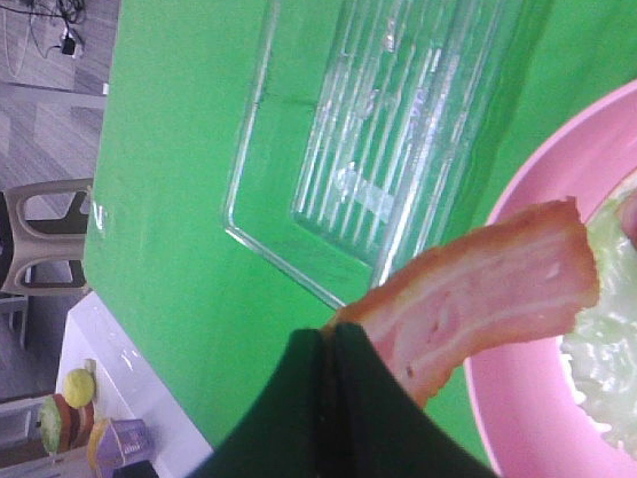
Looking at this photo, what's the depth of the point at (x=300, y=249)?
1. 0.345 m 2. 0.747 m
Answer: 1
Let me know the depth of the point at (x=610, y=123).
1. 0.088 m 2. 0.138 m 3. 0.056 m 4. 0.217 m
Answer: 4
How far does the point at (x=9, y=415) lie from the point of view of this shot?
1. 0.653 m 2. 1.346 m 3. 2.775 m
Answer: 2
Estimate how far the point at (x=126, y=240) lies from the point at (x=300, y=249) in the physical scene.
1. 0.286 m 2. 1.010 m 3. 0.537 m 4. 1.898 m
Answer: 1
In this picture, how far from the camera is the point at (x=576, y=470)?
1. 0.346 m 2. 0.237 m
Answer: 2
what is distance between the point at (x=576, y=470) and the point at (x=252, y=220)
1. 0.218 m 2. 0.099 m
Answer: 1
